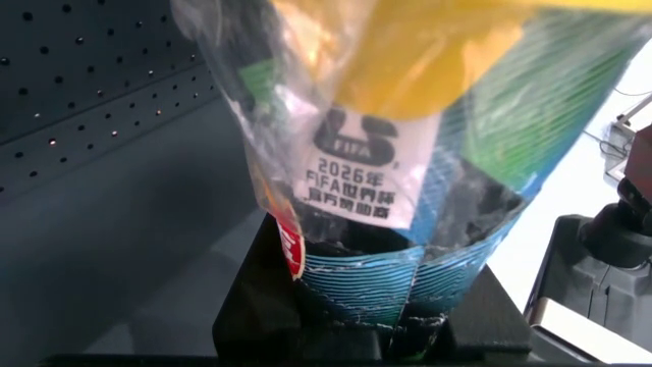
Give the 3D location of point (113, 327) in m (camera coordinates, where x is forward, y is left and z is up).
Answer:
(0.244, 0.157, -0.104)

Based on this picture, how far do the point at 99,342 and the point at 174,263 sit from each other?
74mm

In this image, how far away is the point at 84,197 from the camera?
301mm

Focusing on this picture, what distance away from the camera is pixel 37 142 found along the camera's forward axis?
0.905 feet

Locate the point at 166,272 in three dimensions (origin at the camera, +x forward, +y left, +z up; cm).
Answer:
(27.9, 13.4, -7.1)

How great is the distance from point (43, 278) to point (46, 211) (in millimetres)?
64

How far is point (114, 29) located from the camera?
0.898 feet

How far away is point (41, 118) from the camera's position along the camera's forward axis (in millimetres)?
269

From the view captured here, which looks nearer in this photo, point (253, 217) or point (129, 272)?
point (129, 272)

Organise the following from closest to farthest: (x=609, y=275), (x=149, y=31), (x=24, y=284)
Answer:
1. (x=24, y=284)
2. (x=149, y=31)
3. (x=609, y=275)

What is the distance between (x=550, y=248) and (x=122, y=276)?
59.1 cm

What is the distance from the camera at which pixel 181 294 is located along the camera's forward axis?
10.68 inches

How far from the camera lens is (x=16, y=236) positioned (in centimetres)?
26.6

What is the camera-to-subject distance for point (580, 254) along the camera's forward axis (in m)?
0.512

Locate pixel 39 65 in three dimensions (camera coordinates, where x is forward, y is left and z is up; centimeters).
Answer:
(24.6, 21.4, 9.1)

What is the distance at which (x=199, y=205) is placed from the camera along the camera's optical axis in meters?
0.326

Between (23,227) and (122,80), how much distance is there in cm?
15.0

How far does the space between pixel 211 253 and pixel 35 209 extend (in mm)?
153

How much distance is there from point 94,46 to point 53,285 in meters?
0.192

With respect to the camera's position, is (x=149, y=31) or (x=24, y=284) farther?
(x=149, y=31)

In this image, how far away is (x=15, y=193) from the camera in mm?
283

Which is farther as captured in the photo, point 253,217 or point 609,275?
point 609,275

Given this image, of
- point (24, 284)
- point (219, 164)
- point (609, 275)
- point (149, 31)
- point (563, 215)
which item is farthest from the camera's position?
point (563, 215)
